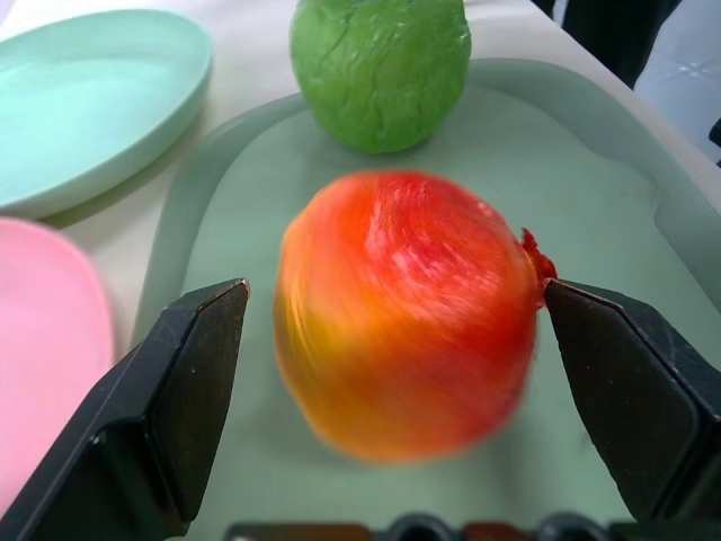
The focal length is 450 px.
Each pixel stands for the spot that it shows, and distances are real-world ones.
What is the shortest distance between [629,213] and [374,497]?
4.99 inches

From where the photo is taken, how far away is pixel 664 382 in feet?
0.21

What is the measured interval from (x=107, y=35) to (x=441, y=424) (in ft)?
1.09

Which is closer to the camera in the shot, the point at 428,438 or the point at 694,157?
the point at 428,438

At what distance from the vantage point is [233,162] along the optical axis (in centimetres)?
20.5

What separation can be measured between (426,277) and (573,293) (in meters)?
0.03

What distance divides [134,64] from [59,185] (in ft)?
0.47

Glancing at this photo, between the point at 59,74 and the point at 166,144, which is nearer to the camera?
the point at 166,144

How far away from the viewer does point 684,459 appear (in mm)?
62

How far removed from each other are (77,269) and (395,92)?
5.00 inches

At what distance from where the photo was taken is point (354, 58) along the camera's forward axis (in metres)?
0.15

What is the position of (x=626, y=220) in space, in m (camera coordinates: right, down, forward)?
(0.093, -0.018, 0.153)

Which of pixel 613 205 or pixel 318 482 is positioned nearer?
pixel 318 482

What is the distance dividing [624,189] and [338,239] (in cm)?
12.5

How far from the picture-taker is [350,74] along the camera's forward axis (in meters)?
0.15

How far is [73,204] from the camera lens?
0.621ft

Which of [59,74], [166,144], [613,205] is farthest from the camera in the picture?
[59,74]

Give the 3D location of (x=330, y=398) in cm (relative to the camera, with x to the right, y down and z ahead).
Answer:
(-0.6, 2.5, 8.9)

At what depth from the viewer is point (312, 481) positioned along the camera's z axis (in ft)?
0.38

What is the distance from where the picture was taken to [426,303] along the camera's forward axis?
0.08 meters

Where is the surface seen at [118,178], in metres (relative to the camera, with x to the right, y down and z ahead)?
(-0.105, -0.041, 0.194)

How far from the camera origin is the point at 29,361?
151mm

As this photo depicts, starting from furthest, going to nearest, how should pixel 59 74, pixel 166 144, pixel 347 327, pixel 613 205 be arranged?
pixel 59 74 > pixel 166 144 > pixel 613 205 > pixel 347 327
